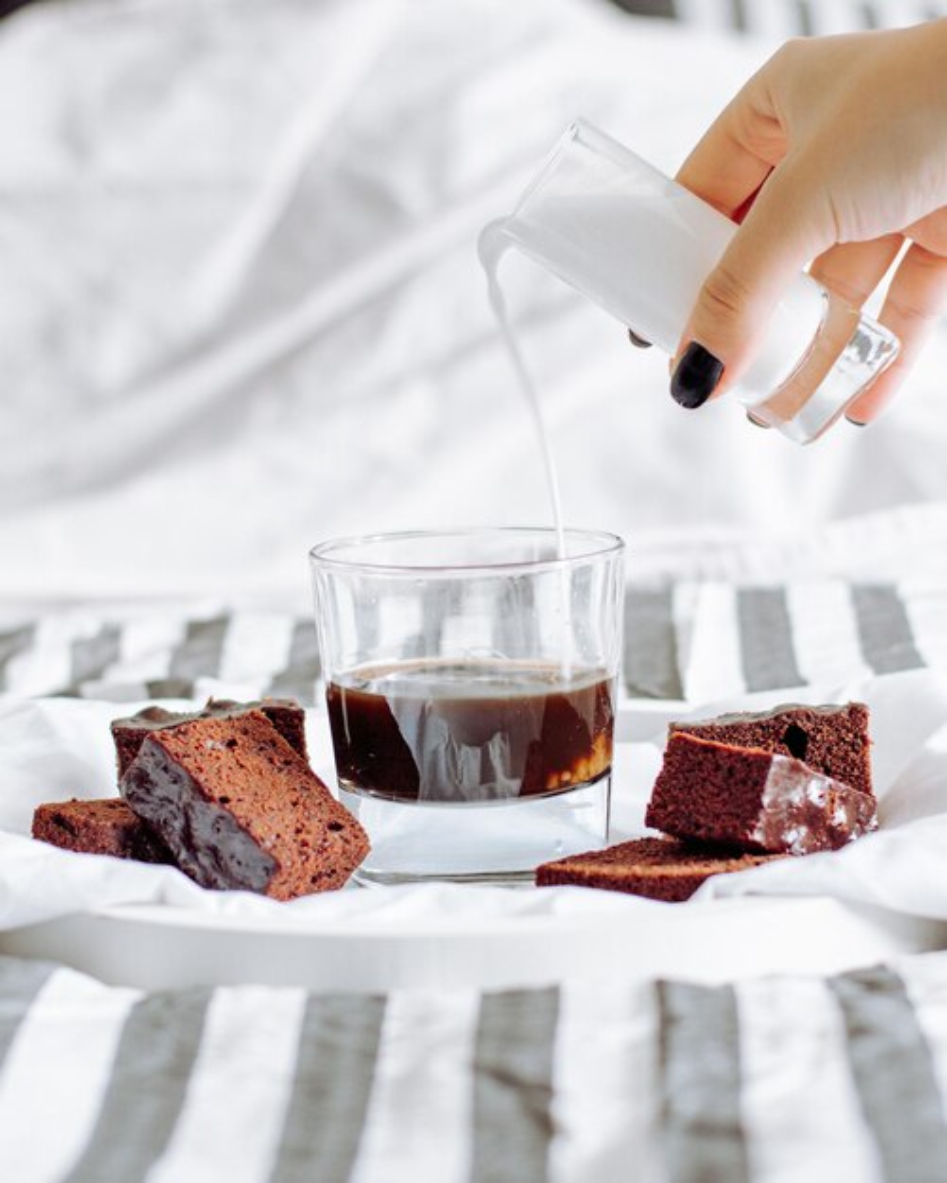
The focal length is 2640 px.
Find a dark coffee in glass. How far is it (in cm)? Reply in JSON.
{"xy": [471, 732], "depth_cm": 67.0}
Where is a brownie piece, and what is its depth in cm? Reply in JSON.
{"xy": [242, 807], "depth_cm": 64.7}
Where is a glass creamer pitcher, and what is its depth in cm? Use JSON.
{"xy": [670, 269], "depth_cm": 67.1}
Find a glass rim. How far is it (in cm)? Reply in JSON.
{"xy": [473, 567], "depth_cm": 66.9}
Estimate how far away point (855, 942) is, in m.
0.609
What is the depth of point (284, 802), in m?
0.661
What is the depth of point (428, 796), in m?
0.673
